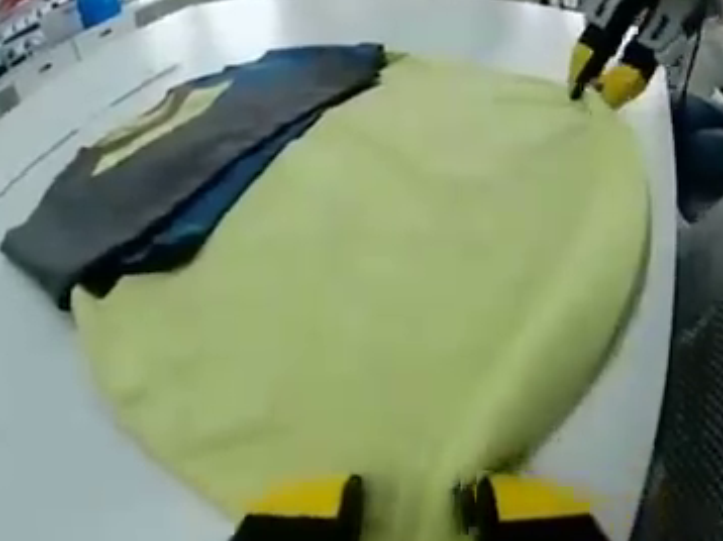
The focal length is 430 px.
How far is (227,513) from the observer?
120 mm

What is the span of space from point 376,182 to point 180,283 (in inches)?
4.52

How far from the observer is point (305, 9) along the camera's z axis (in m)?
0.637

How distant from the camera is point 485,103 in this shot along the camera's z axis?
0.287 metres

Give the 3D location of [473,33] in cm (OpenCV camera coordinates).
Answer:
(12.4, -28.5, 43.9)

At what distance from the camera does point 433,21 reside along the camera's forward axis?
0.489m

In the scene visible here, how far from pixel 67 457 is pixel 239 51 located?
494mm

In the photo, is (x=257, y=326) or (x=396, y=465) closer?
(x=396, y=465)

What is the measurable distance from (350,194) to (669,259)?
168 mm

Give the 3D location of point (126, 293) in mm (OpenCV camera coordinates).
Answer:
(-120, 10, 192)

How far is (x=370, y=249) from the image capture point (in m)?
0.194

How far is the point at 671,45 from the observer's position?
0.688ft

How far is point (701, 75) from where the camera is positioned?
130.8 cm

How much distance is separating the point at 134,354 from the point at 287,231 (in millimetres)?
95

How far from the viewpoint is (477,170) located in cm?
22.9

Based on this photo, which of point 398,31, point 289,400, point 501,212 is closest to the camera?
point 289,400

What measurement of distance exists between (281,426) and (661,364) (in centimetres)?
14.7

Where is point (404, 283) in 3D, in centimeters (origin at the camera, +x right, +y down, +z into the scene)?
(1.8, 0.5, 17.7)

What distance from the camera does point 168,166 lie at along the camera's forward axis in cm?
27.1

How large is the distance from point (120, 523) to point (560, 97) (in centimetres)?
37.5

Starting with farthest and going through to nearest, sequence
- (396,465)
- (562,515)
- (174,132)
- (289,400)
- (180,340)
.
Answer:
(174,132), (180,340), (289,400), (396,465), (562,515)

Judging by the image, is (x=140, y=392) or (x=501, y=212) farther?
(x=501, y=212)
